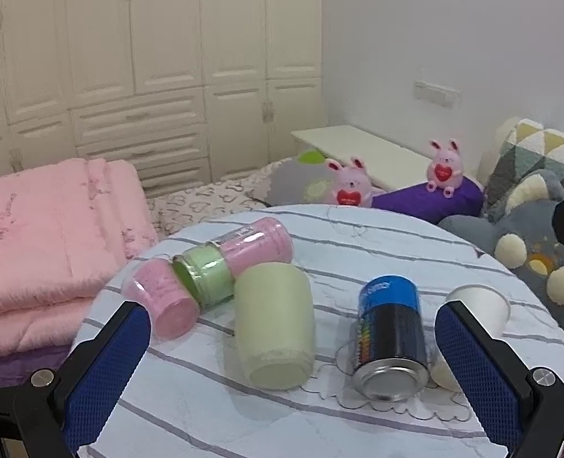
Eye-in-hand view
**Question:** Depth reading at the spot at pixel (559, 256), in inches? No need to be exact.
**Answer:** Approximately 24 inches.

**Question:** How long would a straight line from the spot at pixel (95, 287) to the spot at pixel (559, 256) be, in inches? No need to be exact.
**Answer:** Approximately 43 inches.

**Question:** If I drew a straight line from the spot at pixel (129, 191) to the spot at pixel (221, 210), how long would it be, in inches? No need to be exact.
**Answer:** Approximately 16 inches.

**Question:** Where along the depth axis is the spot at pixel (226, 247), counting from the camera, in inches? No need to be exact.
**Answer:** Approximately 14 inches.

**Question:** Is the spot at pixel (390, 122) out past 80 inches from the camera?
**Answer:** No.

**Question:** camera to the spot at pixel (129, 191) distance pls
[inches] No need to be exact.
**Answer:** Approximately 47 inches.

**Question:** I'd like to know how much farther the spot at pixel (221, 210) is than the spot at pixel (95, 287) from where the camera is. [inches] No need to be exact.
**Answer:** Approximately 29 inches.

